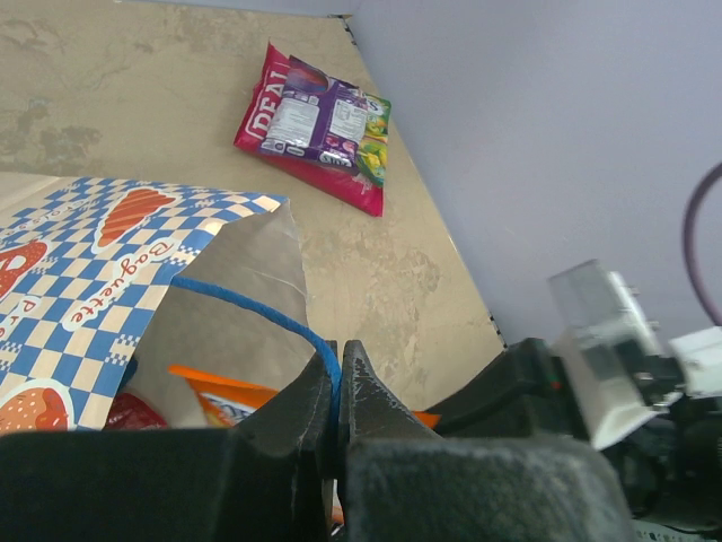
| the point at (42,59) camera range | 48.4 centimetres |
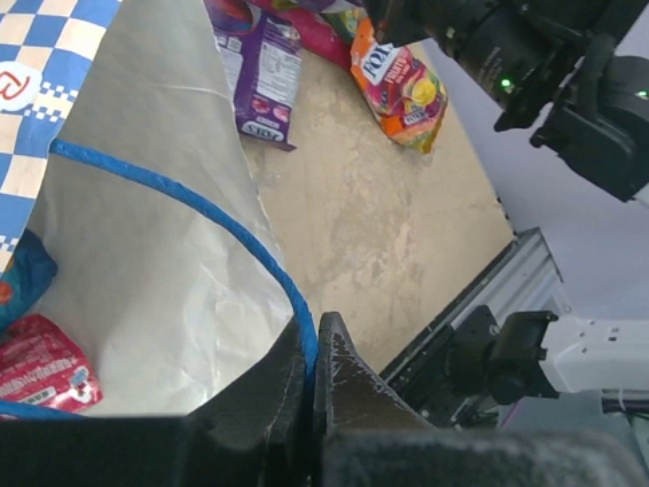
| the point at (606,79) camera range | 30.0 centimetres |
